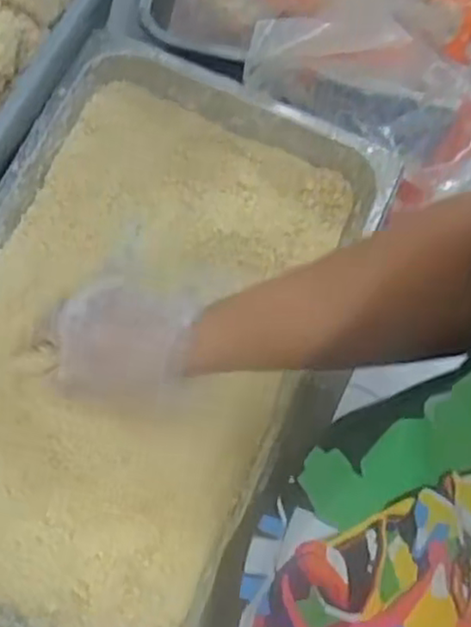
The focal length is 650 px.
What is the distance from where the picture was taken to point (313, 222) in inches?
26.51

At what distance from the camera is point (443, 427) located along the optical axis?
0.911 ft

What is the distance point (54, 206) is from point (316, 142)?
10.10 inches

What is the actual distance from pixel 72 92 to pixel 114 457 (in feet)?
1.140

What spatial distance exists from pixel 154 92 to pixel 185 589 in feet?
1.529

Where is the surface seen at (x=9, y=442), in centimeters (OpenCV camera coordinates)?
(-19.4, 11.2, 53.4)

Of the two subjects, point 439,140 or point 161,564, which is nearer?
point 161,564

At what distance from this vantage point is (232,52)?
68.0 centimetres

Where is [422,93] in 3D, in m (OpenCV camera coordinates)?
(0.176, -0.212, 0.692)

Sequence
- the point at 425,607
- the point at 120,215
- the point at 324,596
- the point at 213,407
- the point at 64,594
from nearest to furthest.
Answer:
the point at 425,607
the point at 324,596
the point at 64,594
the point at 213,407
the point at 120,215

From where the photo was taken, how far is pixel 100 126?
651 mm

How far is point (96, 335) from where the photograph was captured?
0.473 meters

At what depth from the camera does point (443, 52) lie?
706mm

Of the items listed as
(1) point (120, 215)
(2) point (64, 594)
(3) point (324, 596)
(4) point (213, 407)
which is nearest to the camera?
(3) point (324, 596)

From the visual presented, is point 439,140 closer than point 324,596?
No

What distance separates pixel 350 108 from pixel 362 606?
0.500m

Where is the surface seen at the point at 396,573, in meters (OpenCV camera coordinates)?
(0.064, 0.108, 0.277)

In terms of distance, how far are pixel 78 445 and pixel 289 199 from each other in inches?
12.53

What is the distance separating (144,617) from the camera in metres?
0.500

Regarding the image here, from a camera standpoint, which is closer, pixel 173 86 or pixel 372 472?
pixel 372 472

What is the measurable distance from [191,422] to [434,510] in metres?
0.312

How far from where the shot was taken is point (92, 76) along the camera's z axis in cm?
63.0

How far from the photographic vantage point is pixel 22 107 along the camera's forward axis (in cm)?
53.8
